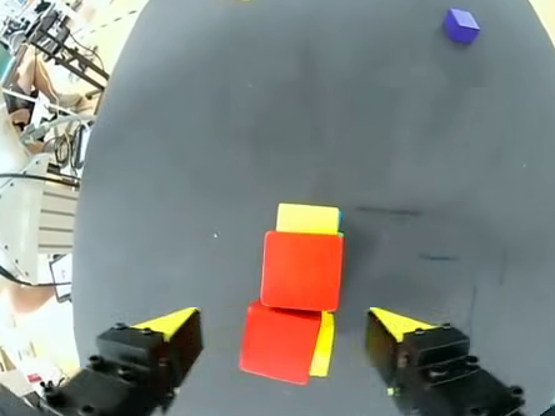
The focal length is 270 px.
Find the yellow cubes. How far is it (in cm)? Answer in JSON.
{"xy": [308, 219], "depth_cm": 13.0}
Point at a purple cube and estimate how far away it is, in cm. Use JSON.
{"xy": [460, 24], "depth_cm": 18.0}
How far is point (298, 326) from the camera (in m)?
0.097
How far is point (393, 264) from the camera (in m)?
0.205
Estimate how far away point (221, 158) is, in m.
0.235
